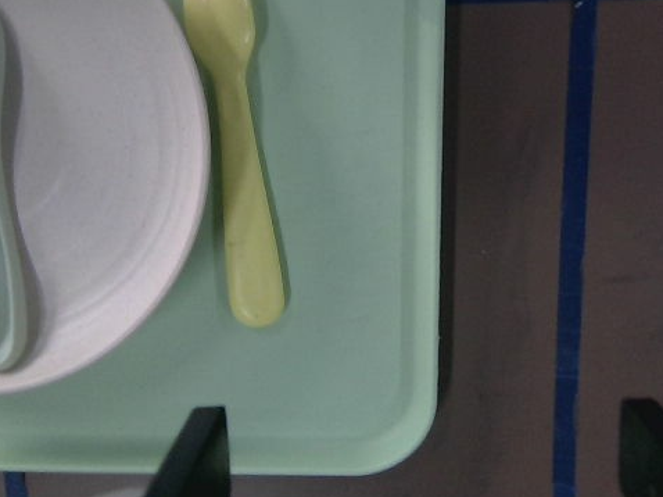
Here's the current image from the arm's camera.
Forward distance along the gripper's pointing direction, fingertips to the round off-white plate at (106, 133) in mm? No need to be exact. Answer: 101 mm forward.
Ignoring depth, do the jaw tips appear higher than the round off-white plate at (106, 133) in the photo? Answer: No.
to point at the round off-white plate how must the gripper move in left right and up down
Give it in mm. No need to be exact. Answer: Adjust 118 mm to the left and 68 mm up.
